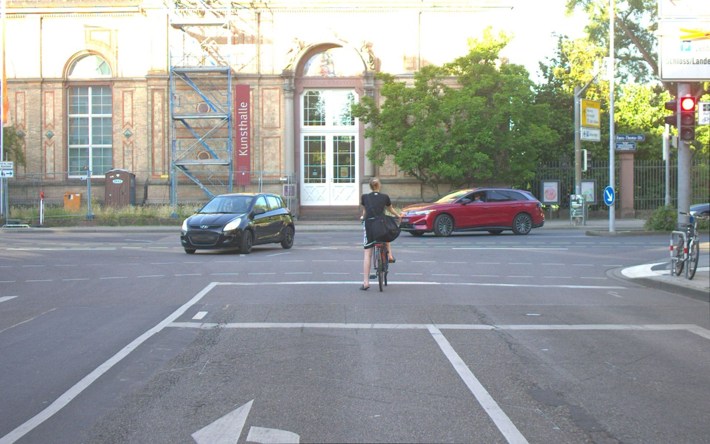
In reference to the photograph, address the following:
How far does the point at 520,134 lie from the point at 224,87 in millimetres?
13580

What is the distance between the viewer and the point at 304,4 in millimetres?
56511

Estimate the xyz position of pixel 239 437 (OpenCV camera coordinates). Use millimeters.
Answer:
(-712, 1377, 8004)

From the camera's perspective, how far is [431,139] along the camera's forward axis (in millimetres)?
52393

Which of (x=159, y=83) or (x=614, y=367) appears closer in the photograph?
(x=614, y=367)

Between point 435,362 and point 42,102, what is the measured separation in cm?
4908

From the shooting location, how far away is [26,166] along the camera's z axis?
5155 centimetres

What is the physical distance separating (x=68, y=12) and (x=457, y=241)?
28.3m

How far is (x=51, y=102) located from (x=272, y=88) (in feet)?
33.6

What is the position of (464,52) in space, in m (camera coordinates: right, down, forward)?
(5.02, -7.35, 56.81)

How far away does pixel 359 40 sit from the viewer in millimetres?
56799

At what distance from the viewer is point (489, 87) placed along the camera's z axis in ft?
173

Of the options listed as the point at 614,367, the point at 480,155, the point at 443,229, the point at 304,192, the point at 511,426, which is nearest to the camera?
the point at 511,426

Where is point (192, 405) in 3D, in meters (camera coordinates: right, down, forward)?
(-1.15, 1.34, 9.10)

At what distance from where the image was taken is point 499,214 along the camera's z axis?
132 ft

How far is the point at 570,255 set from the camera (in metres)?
31.0

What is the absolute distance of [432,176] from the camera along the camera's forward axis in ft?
187

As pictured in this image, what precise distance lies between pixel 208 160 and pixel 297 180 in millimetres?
4157

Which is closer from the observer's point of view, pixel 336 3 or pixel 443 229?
pixel 443 229

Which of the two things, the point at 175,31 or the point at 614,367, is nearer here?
the point at 614,367

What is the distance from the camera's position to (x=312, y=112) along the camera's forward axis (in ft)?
188

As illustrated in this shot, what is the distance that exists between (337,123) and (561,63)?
11957 millimetres

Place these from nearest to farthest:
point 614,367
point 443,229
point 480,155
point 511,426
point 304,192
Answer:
1. point 511,426
2. point 614,367
3. point 443,229
4. point 480,155
5. point 304,192
